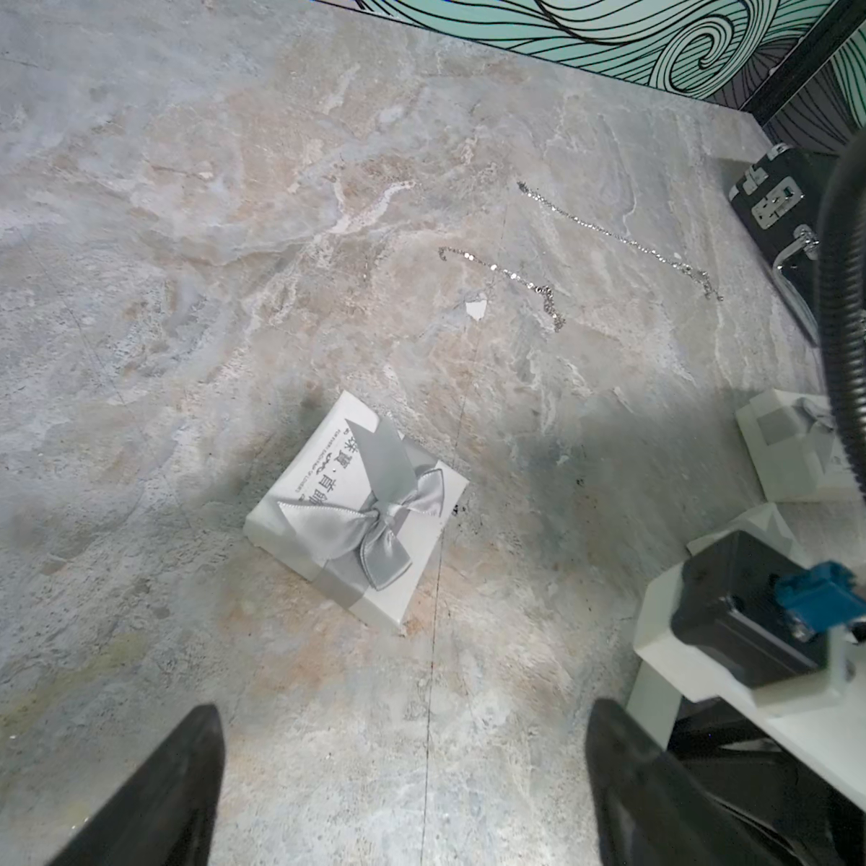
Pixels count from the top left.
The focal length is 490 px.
Prompt: How far must I push the gripper forward so the fingertips line up with the grey bow at pixel <358, 517>?
Response: 107 millimetres

Prompt: Which way should I jog the tool to line it up with the grey bow at pixel <358, 517>, left or right?
Response: left

